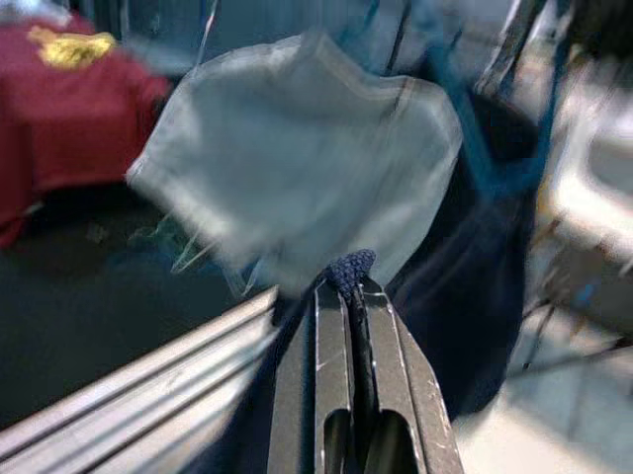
What depth does the camera see the surface at (157,353) at (centimeters)? No need to be exact.
Estimated at 98 cm.
What depth does the camera see the surface at (47,411) at (centimeters)? No need to be exact.
Estimated at 85 cm.
What depth does the camera see the surface at (415,435) at (centimeters)? No need to be exact.
Estimated at 6 cm.
What depth does the camera see the surface at (358,401) at (centimeters)? No need to be exact.
Estimated at 7 cm.
What depth does the camera see the surface at (154,454) at (centimeters)? No need to be exact.
Estimated at 83 cm.
What depth does the camera see the surface at (328,411) at (centimeters)? No need to be exact.
Estimated at 6 cm.
